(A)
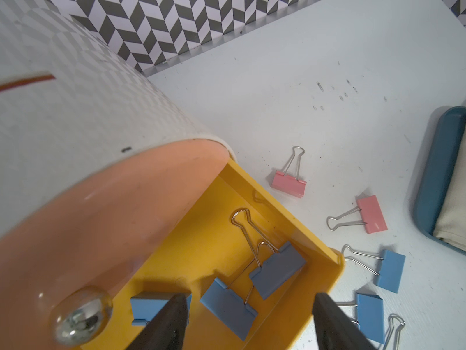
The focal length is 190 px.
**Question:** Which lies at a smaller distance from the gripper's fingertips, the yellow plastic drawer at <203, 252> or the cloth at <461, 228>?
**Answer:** yellow plastic drawer

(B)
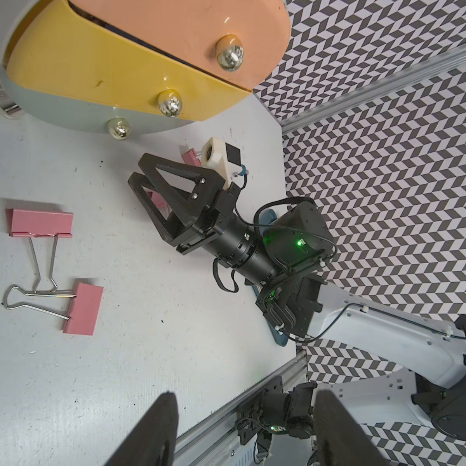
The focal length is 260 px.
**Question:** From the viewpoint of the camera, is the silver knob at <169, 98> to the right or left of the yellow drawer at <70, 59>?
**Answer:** right

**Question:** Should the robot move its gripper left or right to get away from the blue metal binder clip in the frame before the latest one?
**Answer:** left

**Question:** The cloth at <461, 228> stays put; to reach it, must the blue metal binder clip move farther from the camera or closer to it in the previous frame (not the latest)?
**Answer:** farther

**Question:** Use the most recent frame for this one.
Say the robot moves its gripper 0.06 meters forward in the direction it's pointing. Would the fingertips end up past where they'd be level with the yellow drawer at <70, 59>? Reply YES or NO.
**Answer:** NO

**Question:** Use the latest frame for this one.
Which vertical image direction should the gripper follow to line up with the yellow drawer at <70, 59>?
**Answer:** up

